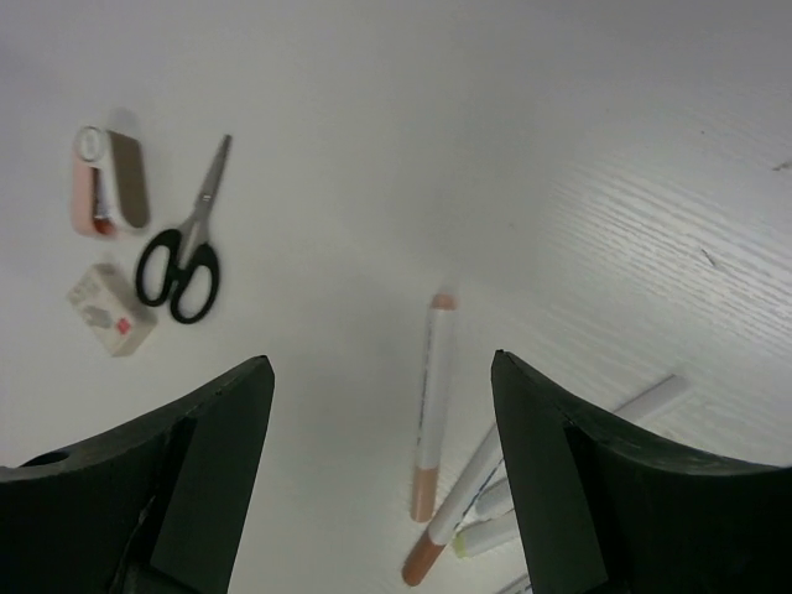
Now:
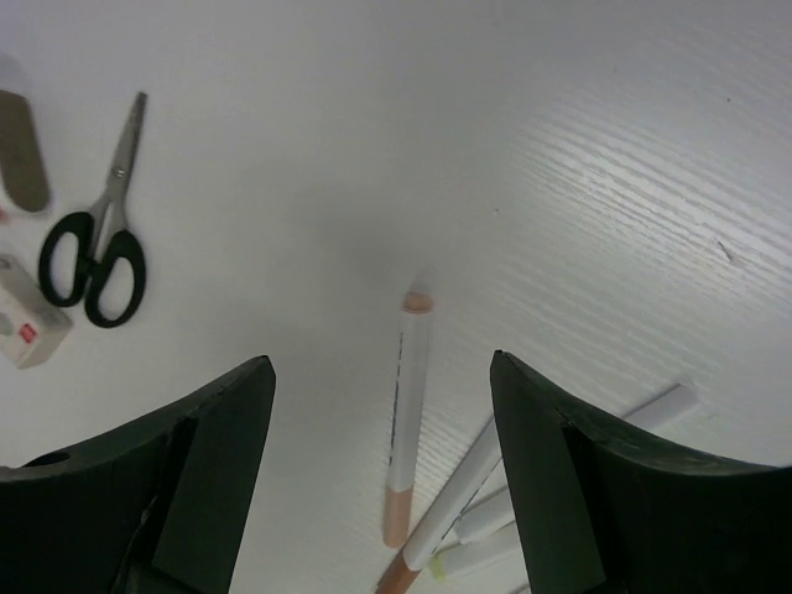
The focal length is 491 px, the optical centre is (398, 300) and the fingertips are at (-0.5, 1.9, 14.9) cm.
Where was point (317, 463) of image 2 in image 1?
[355, 443]
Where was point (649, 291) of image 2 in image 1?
[644, 292]
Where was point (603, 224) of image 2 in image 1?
[601, 236]
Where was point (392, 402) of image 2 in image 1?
[422, 388]
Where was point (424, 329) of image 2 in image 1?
[449, 325]
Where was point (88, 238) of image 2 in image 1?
[176, 250]
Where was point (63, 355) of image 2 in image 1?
[147, 348]
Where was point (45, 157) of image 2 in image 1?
[148, 186]
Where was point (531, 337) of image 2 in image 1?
[542, 333]
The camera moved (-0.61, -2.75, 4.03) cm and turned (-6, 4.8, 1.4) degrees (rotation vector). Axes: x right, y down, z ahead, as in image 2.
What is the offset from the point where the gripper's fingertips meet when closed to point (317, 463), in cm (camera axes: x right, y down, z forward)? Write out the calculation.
In image 1: (355, 443)
Lens distortion: small
Without the rotation = (355, 443) rotated by (6, -4.8, -1.4) degrees = (318, 391)
Disparity in y = 391 - 463 = -72 px
Pixels from centre = 391 - 300 = 91 px
Depth = (focal length × move down - pixels from centre × move ahead) / disparity = (491 × (-2.75) - 91 × 4.03) / (-72) = (-1350.25 - 366.73) / (-72) = -1716.98 / (-72) = 23.8 cm
Right of the camera = (x - centre x) × depth / focal length = (317 - 398) × 23.8 / 491 = -3.9 cm
Down from the camera = (y - centre y) × depth / focal length = (463 - 300) × 23.8 / 491 = 7.9 cm
From the fingertips = (right, down, depth) - fingertips = (-3.9, 7.9, 23.8) - (-0.5, 1.9, 14.9) = (-3.4, 6.0, 8.9) cm
If I closed now, would that point be between the fingertips? no
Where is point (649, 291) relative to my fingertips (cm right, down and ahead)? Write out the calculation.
In image 1: (644, 292)
Lens distortion: small
Without the rotation = (644, 292) rotated by (6, -4.8, -1.4) degrees = (595, 236)
Disparity in y = 236 - 291 = -55 px
Pixels from centre = 236 - 300 = -64 px
Depth = (focal length × move down - pixels from centre × move ahead) / disparity = (491 × (-2.75) - (-64) × 4.03) / (-55) = (-1350.25 - (-257.92)) / (-55) = -1092.33 / (-55) = 19.9 cm
Right of the camera = (x - centre x) × depth / focal length = (649 - 398) × 19.9 / 491 = 10.2 cm
Down from the camera = (y - centre y) × depth / focal length = (291 - 300) × 19.9 / 491 = -0.4 cm
From the fingertips = (right, down, depth) - fingertips = (10.2, -0.4, 19.9) - (-0.5, 1.9, 14.9) = (10.7, -2.3, 5.0) cm
If I closed now, would that point be between the fingertips? no
